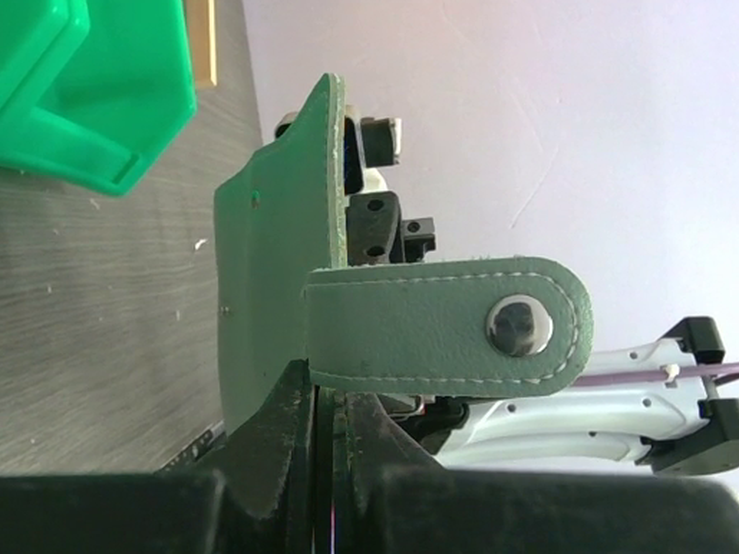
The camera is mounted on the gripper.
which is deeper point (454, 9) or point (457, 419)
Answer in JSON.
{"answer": "point (454, 9)"}
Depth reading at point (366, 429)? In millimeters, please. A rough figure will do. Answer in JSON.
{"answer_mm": 96}
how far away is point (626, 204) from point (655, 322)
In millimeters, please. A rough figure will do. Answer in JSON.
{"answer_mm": 151}
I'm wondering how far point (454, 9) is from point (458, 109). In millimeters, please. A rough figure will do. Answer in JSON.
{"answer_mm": 123}
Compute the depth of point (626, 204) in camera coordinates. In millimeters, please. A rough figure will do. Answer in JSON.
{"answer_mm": 786}
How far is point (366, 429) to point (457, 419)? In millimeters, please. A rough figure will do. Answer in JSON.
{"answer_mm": 313}
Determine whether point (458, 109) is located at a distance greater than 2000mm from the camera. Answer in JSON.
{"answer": false}
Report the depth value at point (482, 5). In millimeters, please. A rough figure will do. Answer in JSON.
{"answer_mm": 787}
